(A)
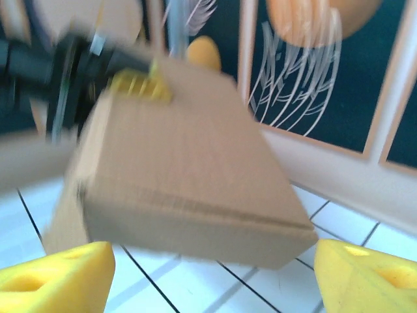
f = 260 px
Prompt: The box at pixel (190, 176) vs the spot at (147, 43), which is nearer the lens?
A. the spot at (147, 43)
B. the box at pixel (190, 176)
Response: B.

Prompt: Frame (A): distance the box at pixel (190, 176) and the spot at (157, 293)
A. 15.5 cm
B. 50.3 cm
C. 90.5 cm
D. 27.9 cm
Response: D.

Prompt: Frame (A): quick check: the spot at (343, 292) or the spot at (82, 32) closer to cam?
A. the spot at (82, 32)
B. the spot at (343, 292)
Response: B.

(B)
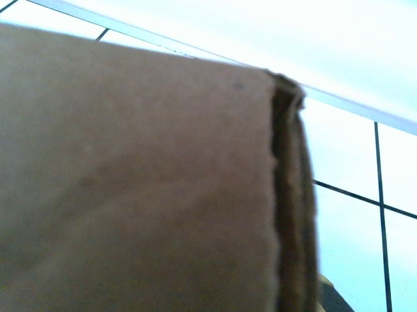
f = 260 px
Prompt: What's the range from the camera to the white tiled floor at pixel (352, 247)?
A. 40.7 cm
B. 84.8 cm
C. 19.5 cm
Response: C.

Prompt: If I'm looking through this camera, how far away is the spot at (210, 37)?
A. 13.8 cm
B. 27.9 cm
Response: B.

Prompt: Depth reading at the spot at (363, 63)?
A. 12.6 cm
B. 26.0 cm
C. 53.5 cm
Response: B.

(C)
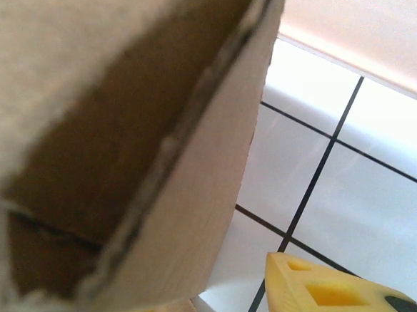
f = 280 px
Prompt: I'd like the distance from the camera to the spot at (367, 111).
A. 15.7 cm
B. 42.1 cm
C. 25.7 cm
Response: C.

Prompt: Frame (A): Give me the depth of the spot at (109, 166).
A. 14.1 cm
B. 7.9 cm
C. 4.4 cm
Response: A.

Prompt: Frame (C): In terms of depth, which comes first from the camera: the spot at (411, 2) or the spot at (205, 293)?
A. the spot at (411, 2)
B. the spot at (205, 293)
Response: B.

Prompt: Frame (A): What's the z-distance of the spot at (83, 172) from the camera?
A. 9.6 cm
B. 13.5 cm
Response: B.

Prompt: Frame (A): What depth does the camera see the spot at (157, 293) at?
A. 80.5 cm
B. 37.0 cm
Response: B.

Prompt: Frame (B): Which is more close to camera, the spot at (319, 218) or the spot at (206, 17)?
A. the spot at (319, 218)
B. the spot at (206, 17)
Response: A.

